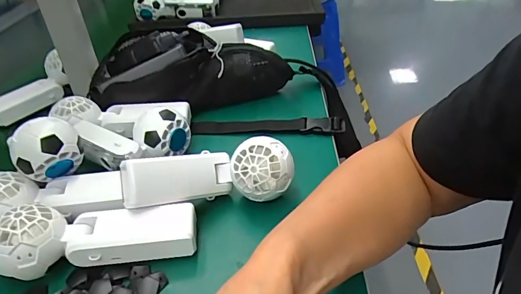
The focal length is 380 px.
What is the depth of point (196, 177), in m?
0.348
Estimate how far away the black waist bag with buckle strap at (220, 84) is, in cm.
53.0
